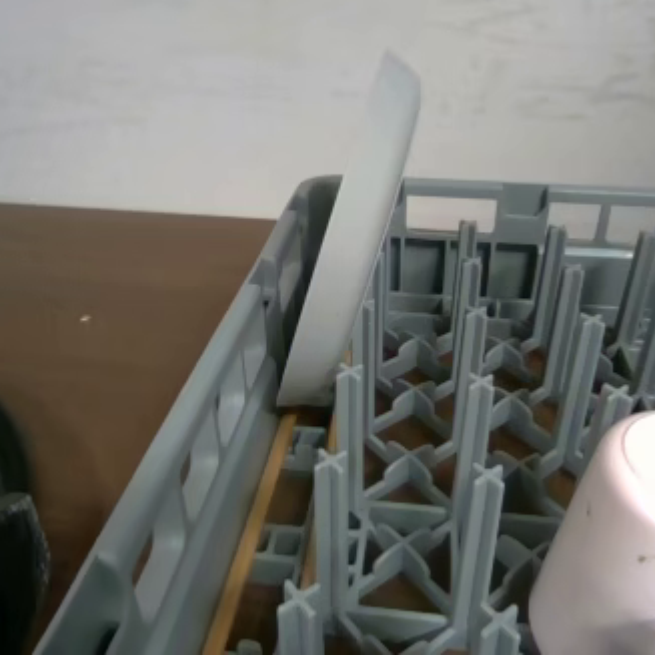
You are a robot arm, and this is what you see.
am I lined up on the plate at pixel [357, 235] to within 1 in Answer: yes
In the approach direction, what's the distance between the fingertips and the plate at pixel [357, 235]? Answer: The plate at pixel [357, 235] is 163 mm ahead.
